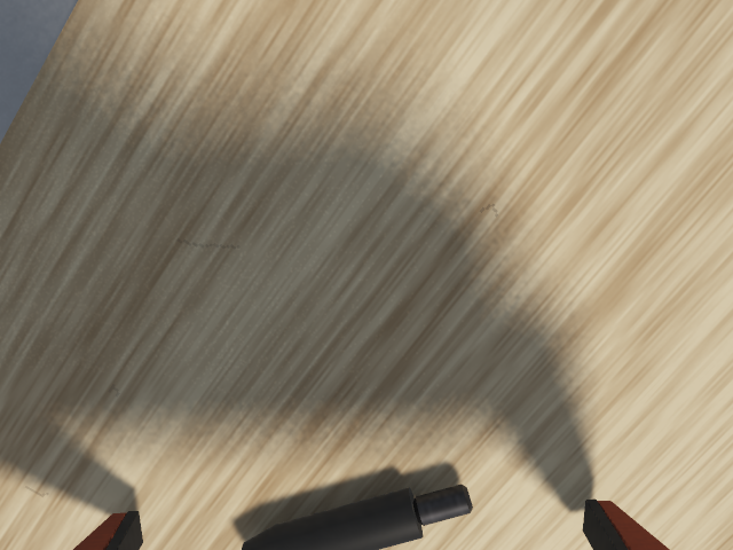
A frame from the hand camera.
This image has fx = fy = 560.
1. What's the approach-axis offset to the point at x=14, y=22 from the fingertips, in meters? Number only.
0.005
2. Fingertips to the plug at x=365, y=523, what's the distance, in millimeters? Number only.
5
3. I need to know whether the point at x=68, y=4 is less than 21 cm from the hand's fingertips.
Yes
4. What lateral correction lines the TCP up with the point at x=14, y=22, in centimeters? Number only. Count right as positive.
-5.7
